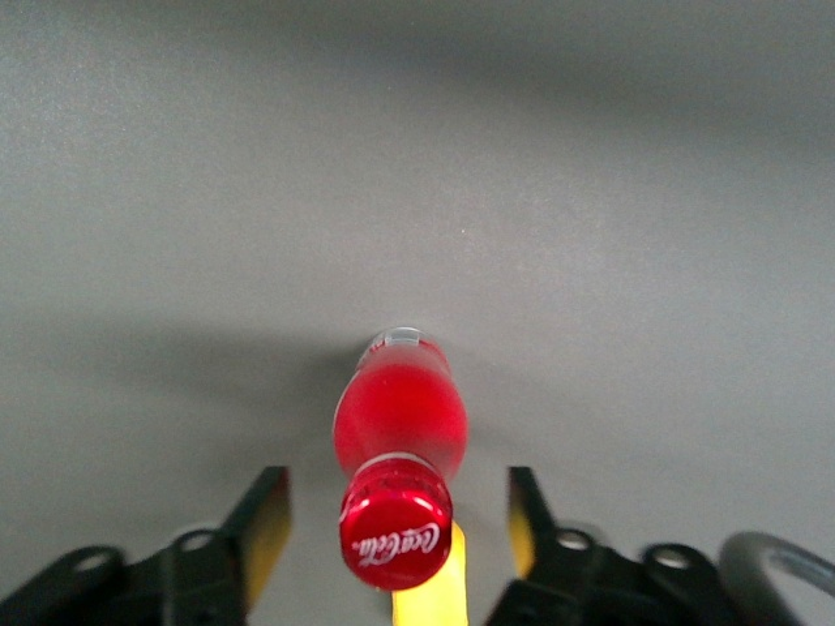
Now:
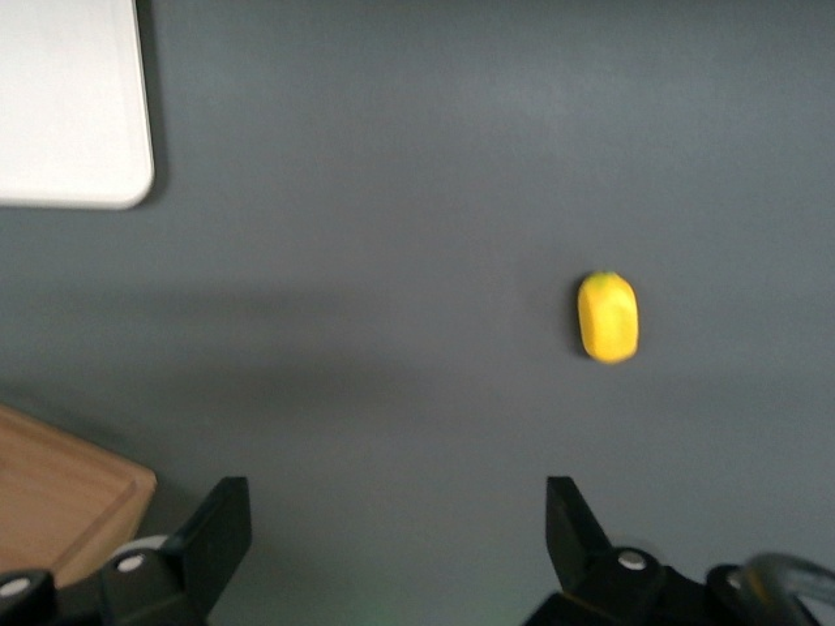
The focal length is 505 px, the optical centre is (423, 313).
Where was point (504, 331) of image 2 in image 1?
[282, 572]
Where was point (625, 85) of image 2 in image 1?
[483, 236]
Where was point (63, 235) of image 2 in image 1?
out of view
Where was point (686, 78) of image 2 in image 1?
[570, 239]
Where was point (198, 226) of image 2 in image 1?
out of view
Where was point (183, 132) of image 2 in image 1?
out of view
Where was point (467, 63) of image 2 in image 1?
[254, 175]
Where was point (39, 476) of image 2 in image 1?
out of view
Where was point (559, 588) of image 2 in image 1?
on the gripper
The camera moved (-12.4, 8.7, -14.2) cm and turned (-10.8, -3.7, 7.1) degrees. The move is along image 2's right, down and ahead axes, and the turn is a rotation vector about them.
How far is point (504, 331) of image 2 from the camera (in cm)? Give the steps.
Match in image 1: (282, 572)
Lens distortion: small
Corrected for the turn = (282, 572) rotated by (10.8, 3.7, -7.1) degrees = (350, 471)
Shift in x = 350 - 504 = -154 px
Pixels from centre = 350 - 423 = -73 px
Depth = (focal length * move right - pixels from centre * move ahead) / shift = (505 * (-12.4) - (-73) * (-14.2)) / (-154) = (-6262 - 1036.6) / (-154) = -7298.6 / (-154) = 47.4 cm
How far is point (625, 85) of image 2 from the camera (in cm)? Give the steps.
Match in image 1: (483, 236)
Lens distortion: small
Corrected for the turn = (483, 236) rotated by (10.8, 3.7, -7.1) degrees = (503, 124)
Shift in x = 503 - 625 = -122 px
Pixels from centre = 503 - 423 = 80 px
Depth = (focal length * move right - pixels from centre * move ahead) / shift = (505 * (-12.4) - 80 * (-14.2)) / (-122) = (-6262 - (-1136)) / (-122) = -5126 / (-122) = 42.0 cm
